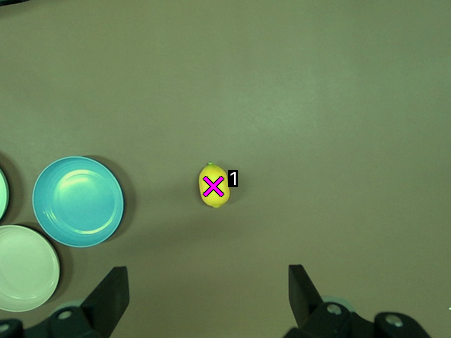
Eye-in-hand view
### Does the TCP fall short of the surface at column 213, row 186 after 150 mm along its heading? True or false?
True

